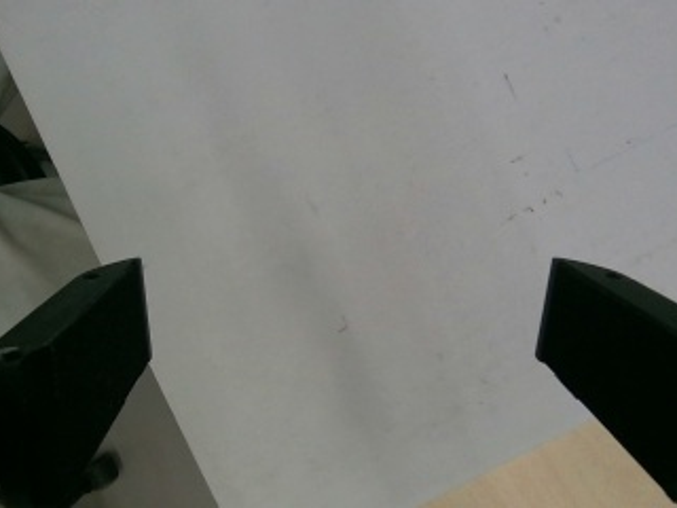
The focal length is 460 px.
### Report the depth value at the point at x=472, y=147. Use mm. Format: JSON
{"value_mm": 252}

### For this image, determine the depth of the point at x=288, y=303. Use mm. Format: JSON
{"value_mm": 241}

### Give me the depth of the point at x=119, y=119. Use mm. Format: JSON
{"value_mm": 232}

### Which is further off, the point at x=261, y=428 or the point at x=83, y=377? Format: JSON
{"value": "point at x=261, y=428"}

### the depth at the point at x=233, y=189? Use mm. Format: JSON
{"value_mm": 238}

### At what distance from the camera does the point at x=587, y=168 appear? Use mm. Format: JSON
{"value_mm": 259}

